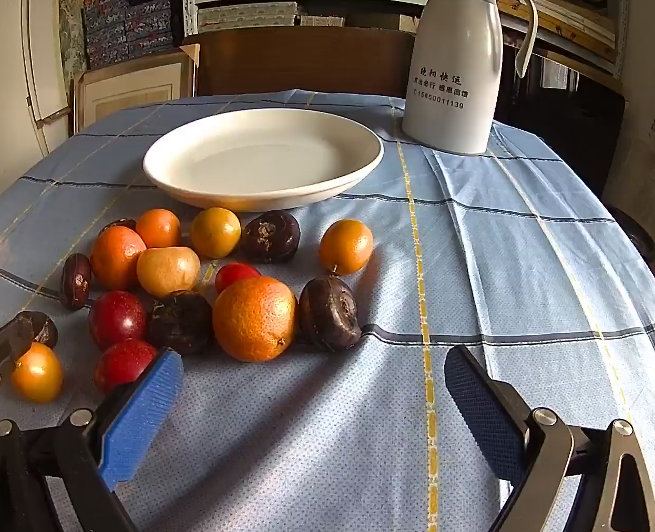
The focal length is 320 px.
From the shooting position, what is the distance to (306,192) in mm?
240

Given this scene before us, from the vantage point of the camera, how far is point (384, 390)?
0.17 metres

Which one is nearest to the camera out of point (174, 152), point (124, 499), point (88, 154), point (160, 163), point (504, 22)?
point (124, 499)

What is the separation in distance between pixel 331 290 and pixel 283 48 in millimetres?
1171

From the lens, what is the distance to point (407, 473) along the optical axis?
13.0 centimetres

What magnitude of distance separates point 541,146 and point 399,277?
18.15 inches

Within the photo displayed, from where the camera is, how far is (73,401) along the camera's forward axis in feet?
0.45

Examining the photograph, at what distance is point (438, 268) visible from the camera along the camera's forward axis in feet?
0.79

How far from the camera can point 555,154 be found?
434 mm

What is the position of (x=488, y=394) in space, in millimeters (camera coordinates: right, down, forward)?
(46, 36, 79)

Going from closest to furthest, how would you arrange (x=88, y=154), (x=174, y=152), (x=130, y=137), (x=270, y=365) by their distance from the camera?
(x=270, y=365), (x=174, y=152), (x=88, y=154), (x=130, y=137)

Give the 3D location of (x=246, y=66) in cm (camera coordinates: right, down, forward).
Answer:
(-30.2, -75.5, 103.0)

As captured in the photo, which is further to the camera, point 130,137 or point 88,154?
point 130,137

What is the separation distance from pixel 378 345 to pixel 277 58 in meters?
1.19

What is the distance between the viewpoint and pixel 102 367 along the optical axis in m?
0.13

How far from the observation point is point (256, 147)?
0.38m

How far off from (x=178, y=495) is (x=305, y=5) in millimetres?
1403

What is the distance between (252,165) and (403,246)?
7.67 inches

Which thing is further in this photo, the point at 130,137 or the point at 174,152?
the point at 130,137

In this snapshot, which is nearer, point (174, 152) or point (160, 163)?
point (160, 163)

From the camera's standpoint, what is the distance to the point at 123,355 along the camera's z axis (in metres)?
0.13

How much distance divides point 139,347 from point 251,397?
0.209 feet

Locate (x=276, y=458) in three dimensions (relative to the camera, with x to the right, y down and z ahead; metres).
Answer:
(-0.023, 0.091, 0.132)
